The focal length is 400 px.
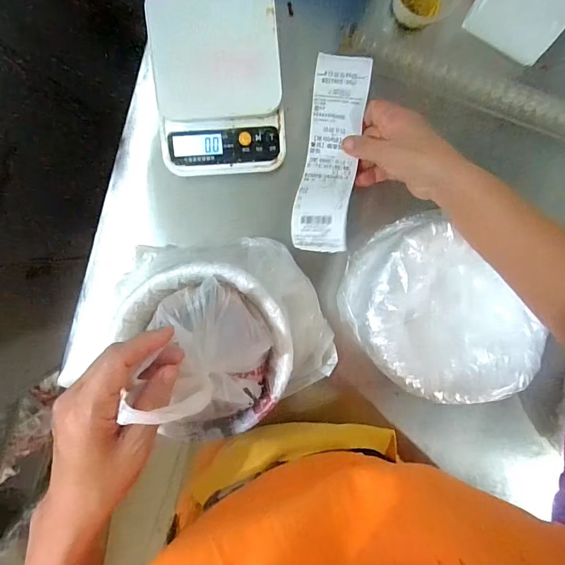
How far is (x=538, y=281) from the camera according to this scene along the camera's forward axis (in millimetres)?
338

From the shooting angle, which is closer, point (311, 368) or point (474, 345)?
point (474, 345)

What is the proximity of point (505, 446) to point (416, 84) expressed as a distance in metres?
0.457

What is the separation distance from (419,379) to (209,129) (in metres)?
0.340

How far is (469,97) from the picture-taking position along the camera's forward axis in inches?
18.15

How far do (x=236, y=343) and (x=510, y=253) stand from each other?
251mm

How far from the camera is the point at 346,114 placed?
407 mm

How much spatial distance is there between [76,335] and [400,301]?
0.369 metres

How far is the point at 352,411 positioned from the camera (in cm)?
49.2

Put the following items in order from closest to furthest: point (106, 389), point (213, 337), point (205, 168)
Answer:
point (106, 389) < point (213, 337) < point (205, 168)

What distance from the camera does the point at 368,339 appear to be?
0.386 metres

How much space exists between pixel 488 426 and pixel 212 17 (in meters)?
0.576

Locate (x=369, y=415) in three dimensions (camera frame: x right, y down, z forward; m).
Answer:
(0.107, 0.162, 0.488)

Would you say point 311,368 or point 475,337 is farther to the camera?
point 311,368

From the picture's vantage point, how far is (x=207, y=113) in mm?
429

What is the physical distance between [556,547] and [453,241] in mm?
252

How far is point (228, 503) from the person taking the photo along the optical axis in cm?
30.3

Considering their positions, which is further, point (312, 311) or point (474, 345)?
point (312, 311)

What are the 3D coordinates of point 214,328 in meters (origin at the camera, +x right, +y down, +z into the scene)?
(-0.060, 0.041, 0.356)

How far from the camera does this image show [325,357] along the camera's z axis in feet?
1.527

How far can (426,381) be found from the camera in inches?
15.51

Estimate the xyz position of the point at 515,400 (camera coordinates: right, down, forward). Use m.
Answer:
(0.294, 0.149, 0.505)

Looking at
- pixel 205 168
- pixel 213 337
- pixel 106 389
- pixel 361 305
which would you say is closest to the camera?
pixel 106 389
